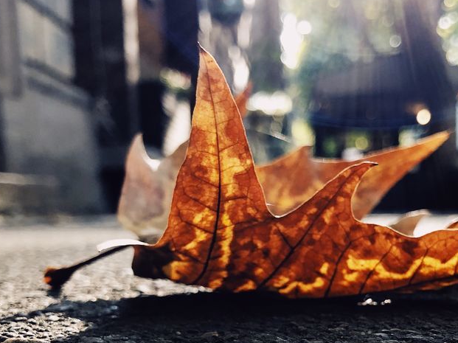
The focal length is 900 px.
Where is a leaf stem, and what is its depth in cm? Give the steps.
Location: (70, 271)
Edges: (45, 281), (137, 240)
Apparent span = sqrt((137 - 45)^2 + (281 - 240)^2) = 101 px
Real span: about 2.8 cm
Distance from the camera = focal length * real span / apparent span = 900 * 2.8 / 101 = 25.0 cm
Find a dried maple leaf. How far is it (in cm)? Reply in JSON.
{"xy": [305, 233], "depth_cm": 22.5}
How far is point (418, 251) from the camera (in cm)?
23.0
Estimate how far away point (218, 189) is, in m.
0.213
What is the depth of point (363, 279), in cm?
24.0
